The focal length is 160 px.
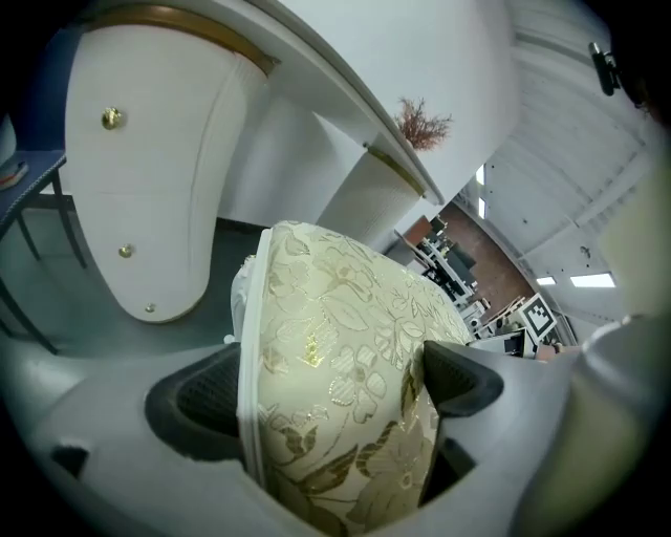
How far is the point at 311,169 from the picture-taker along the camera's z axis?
29.33 inches

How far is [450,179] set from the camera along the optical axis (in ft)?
4.000

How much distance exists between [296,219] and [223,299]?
0.628 meters

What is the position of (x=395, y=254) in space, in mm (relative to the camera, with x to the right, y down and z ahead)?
(631, -134, 1593)

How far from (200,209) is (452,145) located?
159.7 centimetres

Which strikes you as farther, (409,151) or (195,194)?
(409,151)

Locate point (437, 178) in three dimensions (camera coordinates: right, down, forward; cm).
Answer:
(90.4, -78.3, 115.1)

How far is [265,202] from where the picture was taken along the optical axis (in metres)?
0.784

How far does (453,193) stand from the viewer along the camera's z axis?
4.663 feet

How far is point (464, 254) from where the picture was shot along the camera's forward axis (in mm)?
2853

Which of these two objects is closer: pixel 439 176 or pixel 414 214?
pixel 439 176

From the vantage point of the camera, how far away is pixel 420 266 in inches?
54.96

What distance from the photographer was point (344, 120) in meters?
0.375

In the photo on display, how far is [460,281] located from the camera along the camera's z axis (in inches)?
109.22

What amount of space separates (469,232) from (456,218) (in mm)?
704

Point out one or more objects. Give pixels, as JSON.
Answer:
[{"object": "cushion", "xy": [337, 336]}]

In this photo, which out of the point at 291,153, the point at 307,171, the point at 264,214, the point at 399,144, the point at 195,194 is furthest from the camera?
the point at 264,214

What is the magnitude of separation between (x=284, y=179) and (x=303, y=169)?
0.111m
